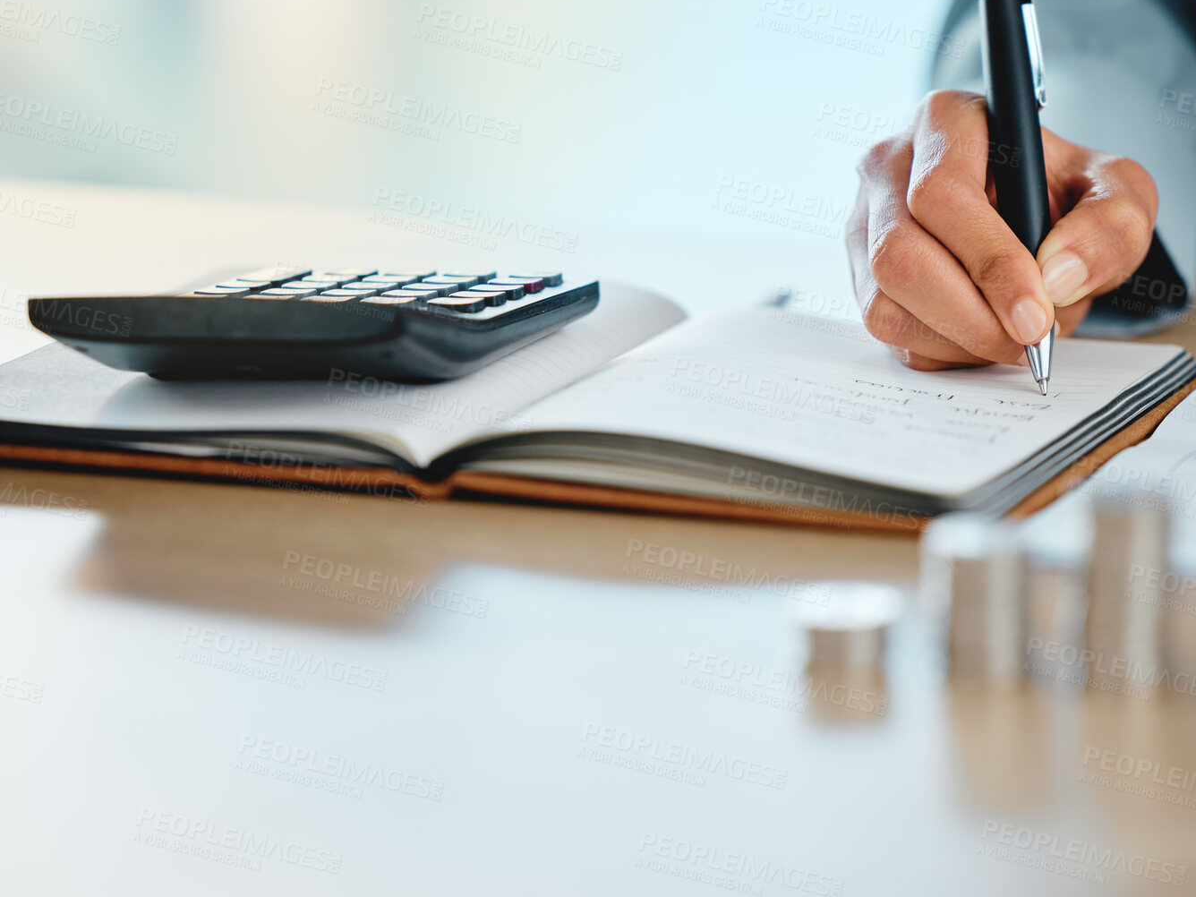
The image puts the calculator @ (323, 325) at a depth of 0.47 metres.
